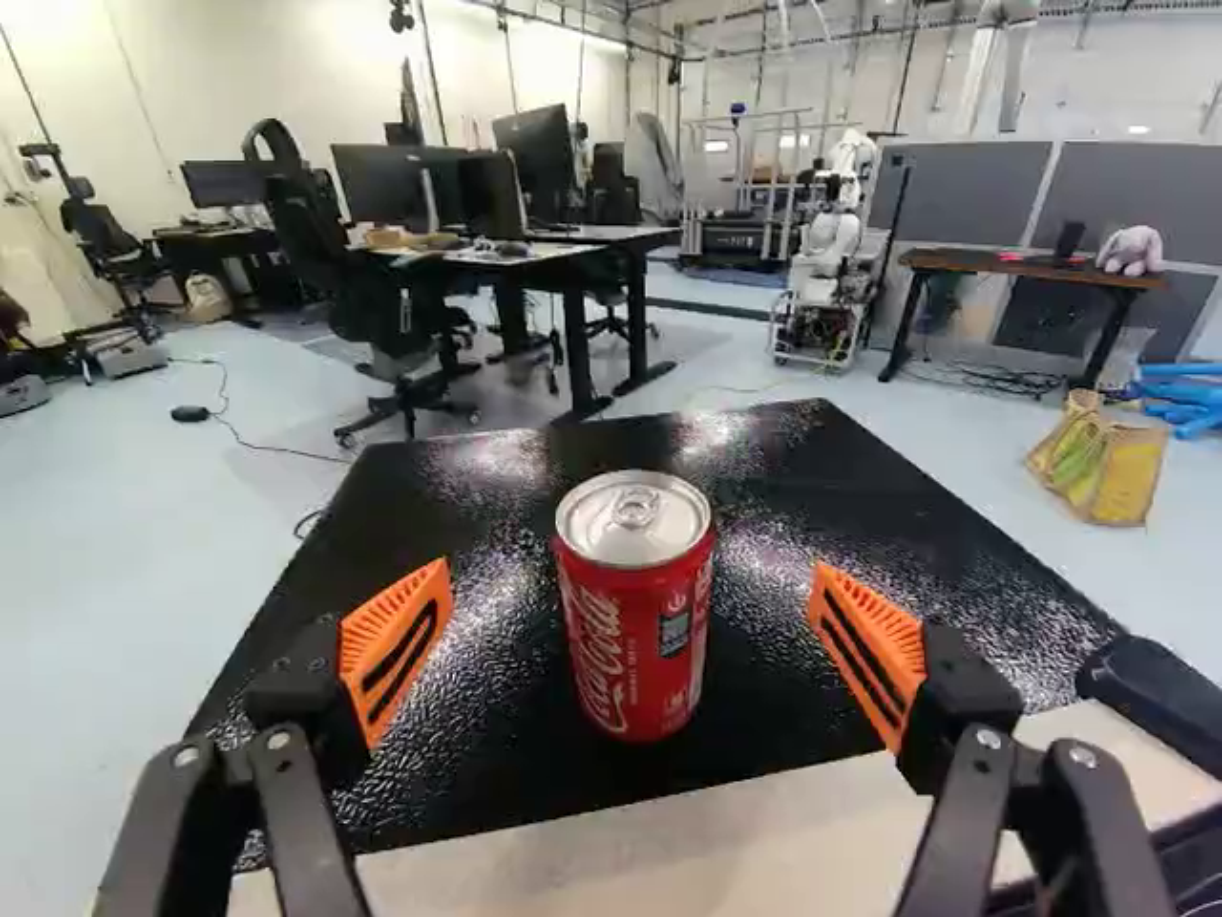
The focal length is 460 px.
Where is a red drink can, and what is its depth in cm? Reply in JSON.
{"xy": [632, 621], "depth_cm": 15.2}
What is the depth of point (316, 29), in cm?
406.7
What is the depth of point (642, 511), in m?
0.166
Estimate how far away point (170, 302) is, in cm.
448.5
